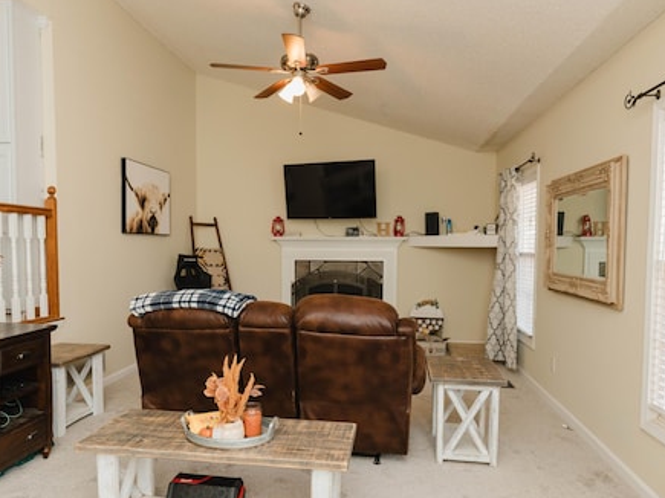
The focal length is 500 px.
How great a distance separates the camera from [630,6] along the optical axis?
2.49m

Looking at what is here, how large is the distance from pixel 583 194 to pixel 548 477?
6.01ft

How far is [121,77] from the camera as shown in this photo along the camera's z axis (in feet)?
15.4

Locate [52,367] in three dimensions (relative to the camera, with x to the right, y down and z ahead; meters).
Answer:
(-1.82, 0.77, 3.16)

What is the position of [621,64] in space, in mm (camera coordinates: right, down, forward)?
(1661, -1055, 2996)

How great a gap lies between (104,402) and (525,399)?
3.43 metres

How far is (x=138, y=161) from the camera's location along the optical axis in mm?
5010

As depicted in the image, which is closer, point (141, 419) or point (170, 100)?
point (141, 419)

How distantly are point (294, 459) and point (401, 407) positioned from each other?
1003 millimetres

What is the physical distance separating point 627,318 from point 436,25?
6.88 feet

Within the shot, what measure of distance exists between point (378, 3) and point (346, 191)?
3120 millimetres

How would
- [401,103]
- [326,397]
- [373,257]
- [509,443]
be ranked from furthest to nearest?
[373,257] > [401,103] > [509,443] > [326,397]

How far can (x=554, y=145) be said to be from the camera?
4.09 meters

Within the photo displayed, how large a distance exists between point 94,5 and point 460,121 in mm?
3486

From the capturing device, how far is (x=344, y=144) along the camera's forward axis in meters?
6.42

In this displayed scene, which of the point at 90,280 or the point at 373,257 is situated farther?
the point at 373,257

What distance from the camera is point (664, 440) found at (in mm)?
2367

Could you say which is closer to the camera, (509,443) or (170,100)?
(509,443)

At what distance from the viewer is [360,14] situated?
11.4 feet

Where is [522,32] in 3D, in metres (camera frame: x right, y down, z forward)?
(1.09, -1.25, 3.00)

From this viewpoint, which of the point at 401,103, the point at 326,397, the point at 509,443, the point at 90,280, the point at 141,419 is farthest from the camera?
the point at 401,103

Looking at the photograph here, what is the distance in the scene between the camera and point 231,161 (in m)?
6.57

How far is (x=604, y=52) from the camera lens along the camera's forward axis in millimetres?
3059
